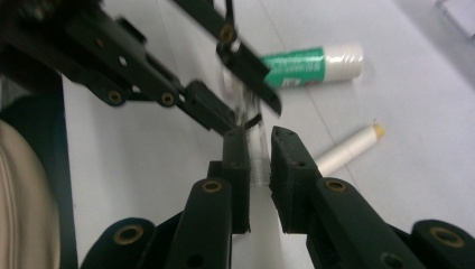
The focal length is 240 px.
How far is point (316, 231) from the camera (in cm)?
7.1
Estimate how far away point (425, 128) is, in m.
0.165
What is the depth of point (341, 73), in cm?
16.9
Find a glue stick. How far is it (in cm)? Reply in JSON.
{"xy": [313, 63], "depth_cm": 16.7}
